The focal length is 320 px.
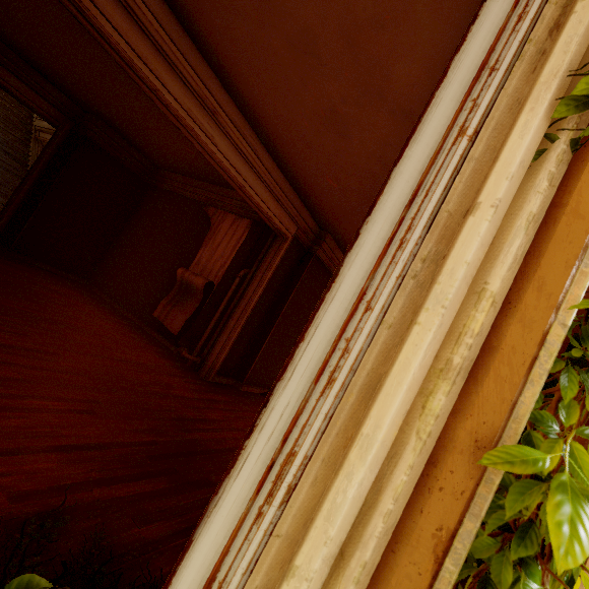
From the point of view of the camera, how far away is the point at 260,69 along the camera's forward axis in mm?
3612

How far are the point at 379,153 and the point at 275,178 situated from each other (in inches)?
85.6

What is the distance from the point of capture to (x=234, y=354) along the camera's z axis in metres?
6.56

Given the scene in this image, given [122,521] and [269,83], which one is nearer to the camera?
[122,521]

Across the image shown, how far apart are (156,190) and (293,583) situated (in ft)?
33.0

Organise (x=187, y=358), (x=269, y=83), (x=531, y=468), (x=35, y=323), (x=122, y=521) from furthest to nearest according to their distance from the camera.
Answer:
(x=187, y=358), (x=35, y=323), (x=269, y=83), (x=122, y=521), (x=531, y=468)

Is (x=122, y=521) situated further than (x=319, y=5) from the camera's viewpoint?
No

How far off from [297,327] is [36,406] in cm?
550

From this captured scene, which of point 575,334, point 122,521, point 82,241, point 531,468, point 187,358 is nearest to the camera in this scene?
point 531,468

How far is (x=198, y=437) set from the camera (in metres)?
3.64

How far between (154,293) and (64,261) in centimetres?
288

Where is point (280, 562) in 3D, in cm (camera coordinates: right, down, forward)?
(-3, 69, 82)

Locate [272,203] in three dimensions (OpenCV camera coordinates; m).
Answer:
(-0.37, -1.59, 5.78)

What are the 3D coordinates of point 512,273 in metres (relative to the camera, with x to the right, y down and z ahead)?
(0.58, -0.05, 0.85)

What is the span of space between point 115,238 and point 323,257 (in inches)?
239

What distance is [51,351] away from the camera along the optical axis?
3.84 meters

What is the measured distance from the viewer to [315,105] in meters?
3.66

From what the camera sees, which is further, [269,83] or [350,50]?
[269,83]

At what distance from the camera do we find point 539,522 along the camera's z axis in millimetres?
732

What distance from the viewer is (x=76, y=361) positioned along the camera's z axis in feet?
13.0

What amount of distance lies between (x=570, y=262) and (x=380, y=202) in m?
0.55

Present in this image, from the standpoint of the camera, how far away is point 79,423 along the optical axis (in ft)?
9.03

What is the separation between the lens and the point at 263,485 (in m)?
0.85
